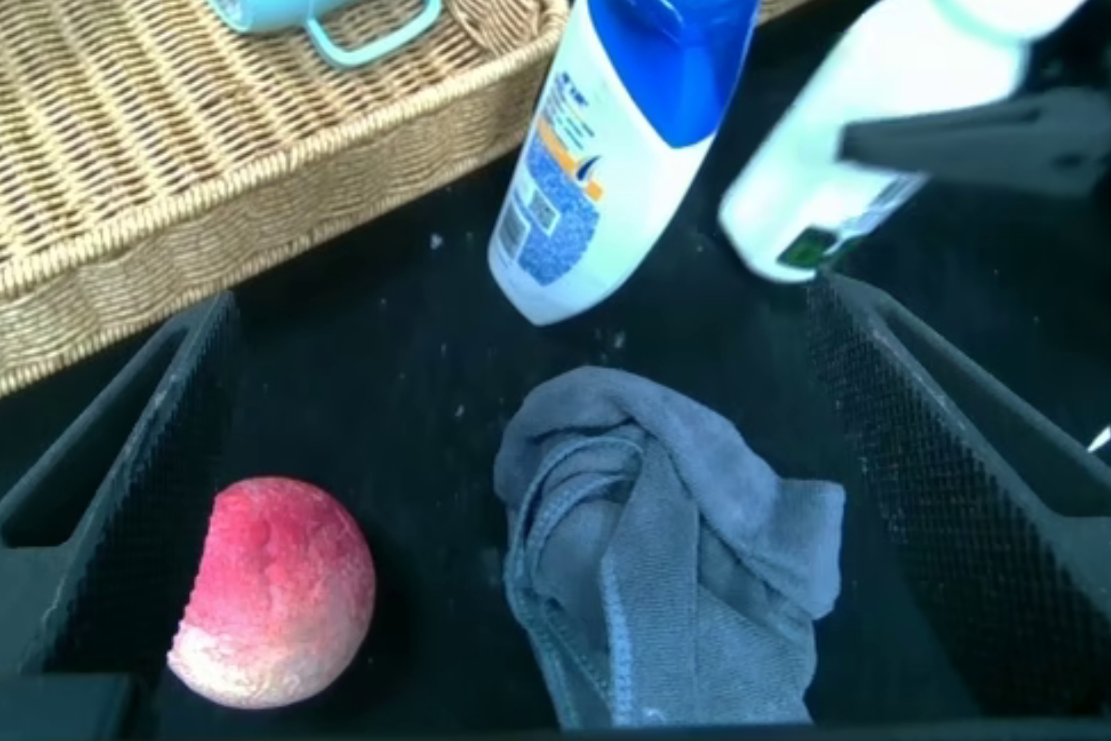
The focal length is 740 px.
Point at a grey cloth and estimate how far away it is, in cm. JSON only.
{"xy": [673, 547], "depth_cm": 22.5}
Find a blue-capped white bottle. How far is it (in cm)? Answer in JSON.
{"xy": [657, 33], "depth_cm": 18.4}
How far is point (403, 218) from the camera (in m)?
0.329
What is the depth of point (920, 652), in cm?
28.6
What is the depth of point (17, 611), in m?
0.065
